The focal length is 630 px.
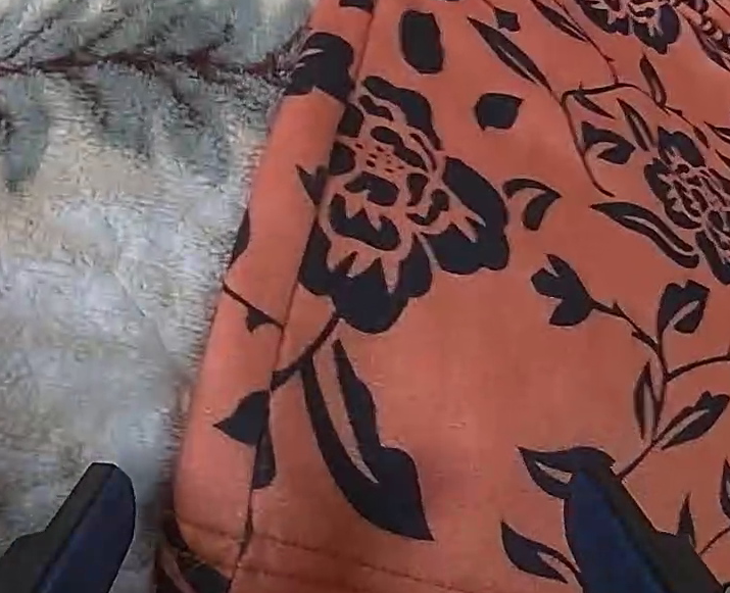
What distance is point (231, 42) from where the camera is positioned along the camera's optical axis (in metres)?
0.151

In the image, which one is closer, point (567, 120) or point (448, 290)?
point (448, 290)

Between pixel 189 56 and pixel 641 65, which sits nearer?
pixel 189 56

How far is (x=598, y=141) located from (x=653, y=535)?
0.148 meters

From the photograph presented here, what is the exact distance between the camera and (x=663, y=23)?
258 millimetres

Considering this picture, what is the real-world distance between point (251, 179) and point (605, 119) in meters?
0.138

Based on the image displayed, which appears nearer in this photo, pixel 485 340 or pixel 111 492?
pixel 111 492

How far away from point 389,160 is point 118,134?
66mm

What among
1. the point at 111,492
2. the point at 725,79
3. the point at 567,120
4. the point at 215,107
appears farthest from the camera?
the point at 725,79

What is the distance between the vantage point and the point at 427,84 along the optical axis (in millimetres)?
172

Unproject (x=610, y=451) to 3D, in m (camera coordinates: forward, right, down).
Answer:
(0.157, 0.067, 0.042)

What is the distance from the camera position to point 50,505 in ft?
0.356

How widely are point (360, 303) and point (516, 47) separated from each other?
0.398ft

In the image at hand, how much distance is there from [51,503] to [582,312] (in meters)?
0.139

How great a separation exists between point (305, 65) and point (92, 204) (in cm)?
6.5

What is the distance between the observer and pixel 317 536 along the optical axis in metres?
0.121

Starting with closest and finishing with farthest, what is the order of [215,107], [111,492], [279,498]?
[111,492] → [279,498] → [215,107]

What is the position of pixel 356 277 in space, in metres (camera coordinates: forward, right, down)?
(0.139, -0.002, -0.004)

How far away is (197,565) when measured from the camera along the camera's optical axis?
0.357 feet

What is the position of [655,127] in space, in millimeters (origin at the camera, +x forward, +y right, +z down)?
(223, 116, -67)

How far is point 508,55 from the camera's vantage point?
198mm

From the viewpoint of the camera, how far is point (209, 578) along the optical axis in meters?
0.109

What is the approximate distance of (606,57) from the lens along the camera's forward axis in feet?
0.746
